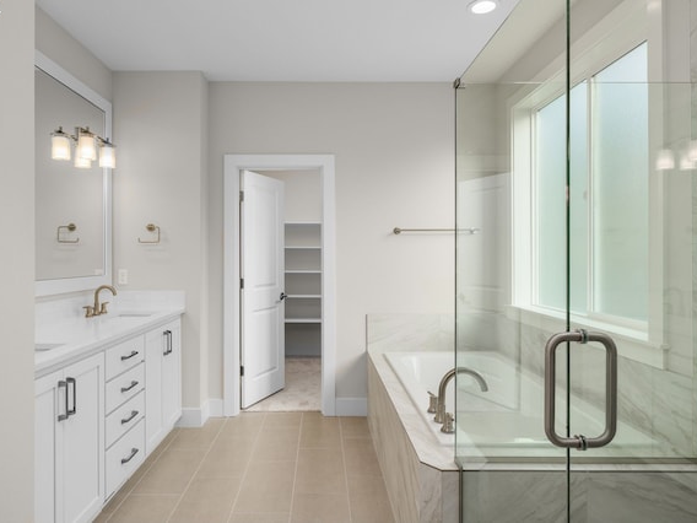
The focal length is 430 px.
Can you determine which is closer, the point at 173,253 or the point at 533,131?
the point at 533,131

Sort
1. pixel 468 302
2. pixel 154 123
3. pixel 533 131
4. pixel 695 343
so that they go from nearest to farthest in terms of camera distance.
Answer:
pixel 695 343 < pixel 533 131 < pixel 468 302 < pixel 154 123

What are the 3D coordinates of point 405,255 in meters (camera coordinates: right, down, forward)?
(0.47, -0.05, 3.58)

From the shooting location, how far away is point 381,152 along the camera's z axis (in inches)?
141

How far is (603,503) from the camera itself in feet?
3.13

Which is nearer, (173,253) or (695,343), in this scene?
(695,343)

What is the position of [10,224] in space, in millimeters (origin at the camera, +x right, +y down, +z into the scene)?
(-824, -91, 1031)

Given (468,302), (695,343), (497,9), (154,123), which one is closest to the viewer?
(695,343)

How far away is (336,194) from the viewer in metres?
3.55

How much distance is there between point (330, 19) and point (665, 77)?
2.19 meters

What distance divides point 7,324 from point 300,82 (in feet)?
9.89

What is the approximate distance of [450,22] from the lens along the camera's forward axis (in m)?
2.68

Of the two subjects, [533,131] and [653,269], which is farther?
[533,131]

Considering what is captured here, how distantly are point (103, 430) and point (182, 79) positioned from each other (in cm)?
255

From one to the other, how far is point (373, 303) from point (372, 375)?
637 millimetres

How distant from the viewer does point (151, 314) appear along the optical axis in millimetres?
2986

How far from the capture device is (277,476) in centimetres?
253

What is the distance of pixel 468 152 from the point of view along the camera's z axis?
159cm

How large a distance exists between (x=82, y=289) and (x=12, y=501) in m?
2.17

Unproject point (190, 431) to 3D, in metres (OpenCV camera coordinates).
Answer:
(-1.18, 1.26, 3.18)

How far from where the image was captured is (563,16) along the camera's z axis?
0.98 metres

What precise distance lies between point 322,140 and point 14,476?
3.00 m

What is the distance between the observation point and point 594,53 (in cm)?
93
